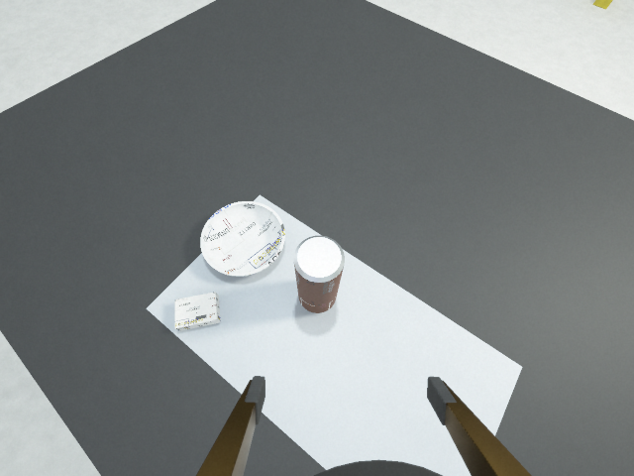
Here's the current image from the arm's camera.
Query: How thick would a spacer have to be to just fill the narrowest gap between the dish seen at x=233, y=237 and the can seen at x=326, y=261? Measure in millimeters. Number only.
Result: 47
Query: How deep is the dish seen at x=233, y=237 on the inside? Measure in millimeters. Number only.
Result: 22
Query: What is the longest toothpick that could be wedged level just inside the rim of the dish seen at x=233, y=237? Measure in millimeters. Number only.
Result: 113
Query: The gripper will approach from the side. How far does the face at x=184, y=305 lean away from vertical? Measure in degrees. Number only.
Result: 90
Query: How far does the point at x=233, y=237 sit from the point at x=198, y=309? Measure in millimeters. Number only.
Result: 119
